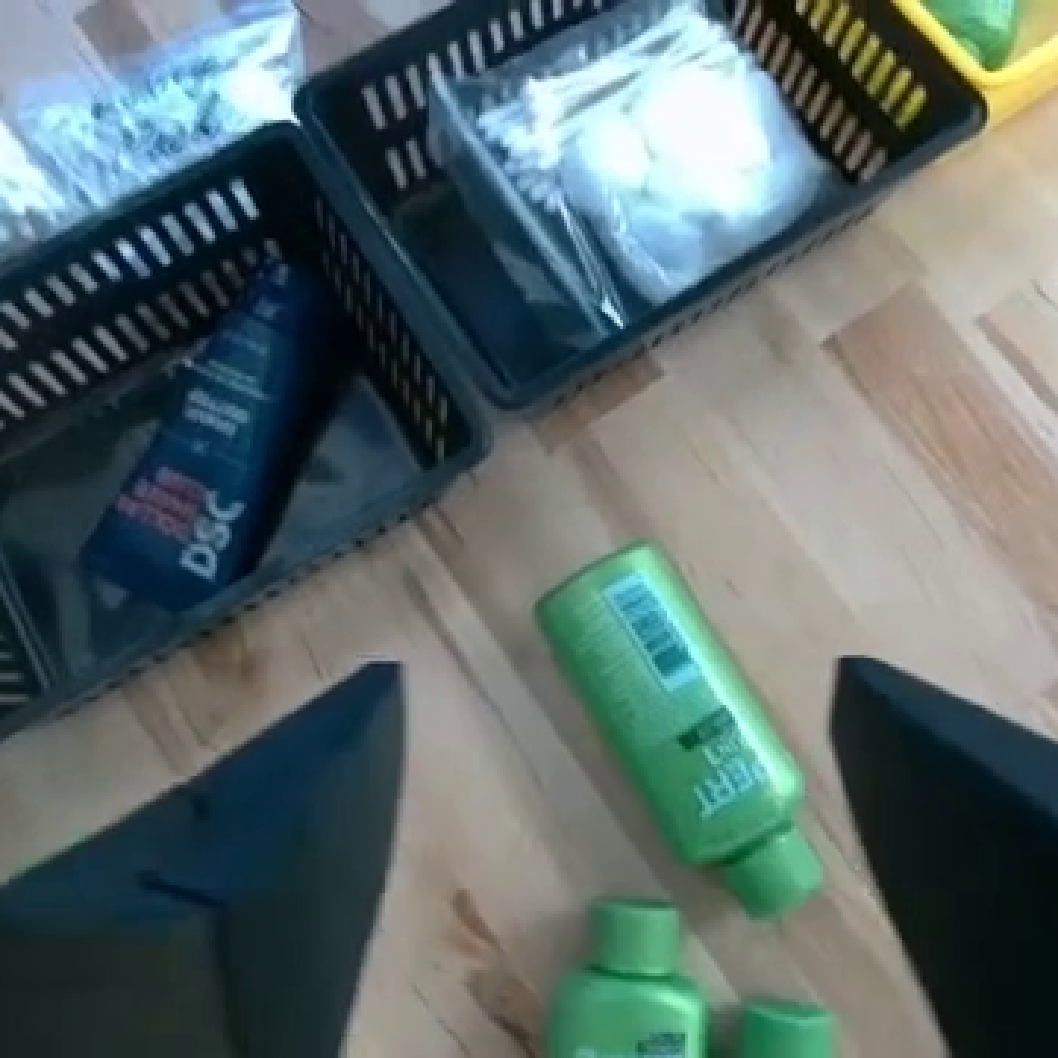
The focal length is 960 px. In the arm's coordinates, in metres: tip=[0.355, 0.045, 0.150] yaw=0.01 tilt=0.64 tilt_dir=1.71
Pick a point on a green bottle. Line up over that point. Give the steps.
Green bottle: at (680, 715)
Spot straight below the gripper: (637, 755)
Offset right in the picture ≈ 0.010 m
Offset up in the picture ≈ 0.010 m
Picture right, in the arm's axes = (cos(yaw), sin(yaw)) = (cos(0.01), sin(0.01)) = (1.000, 0.010)
Picture up, in the arm's axes = (-sin(yaw), cos(yaw)) = (-0.010, 1.000)
Move = offset right * picture right + offset up * picture up = 0.010 * (1.000, 0.010) + 0.010 * (-0.010, 1.000) = (0.010, 0.010) m
Goal = tip + move = (0.355, 0.045) + (0.010, 0.010) = (0.365, 0.055) m
Distance to move = sqrt(0.010^2 + 0.010^2) = 0.014 m
Already lined up (within 0.02 m)? 0.014 < 0.02, so yes
